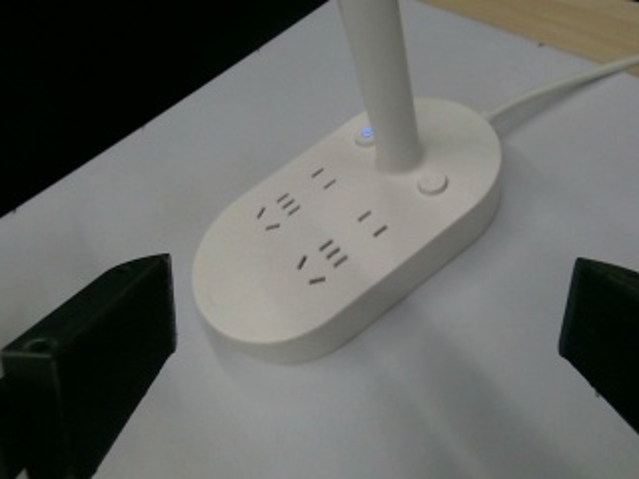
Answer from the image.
What's the distance from my viewpoint to pixel (476,286)? Roughly is fine. Reply in plain English.
=> It's roughly 0.21 m from the lens.
Which is more close to camera, pixel (624,256) or pixel (214,196)? Reply in plain English.
=> The closer one is pixel (624,256).
Which would the camera see as farther away: pixel (472,458) or pixel (314,418)? Reply in plain English.
=> Probably pixel (314,418).
Guess how far pixel (616,184) is from the lens. Roughly is fine. Reply in plain English.
=> Its depth is about 0.22 m.
Pixel (424,170) — depth? Roughly is fine. Reply in plain English.
=> 0.23 m.
Distance, pixel (476,286) to pixel (624,256)? Roughly is fine. Reply in plain English.
=> Around 0.07 m, point to point.
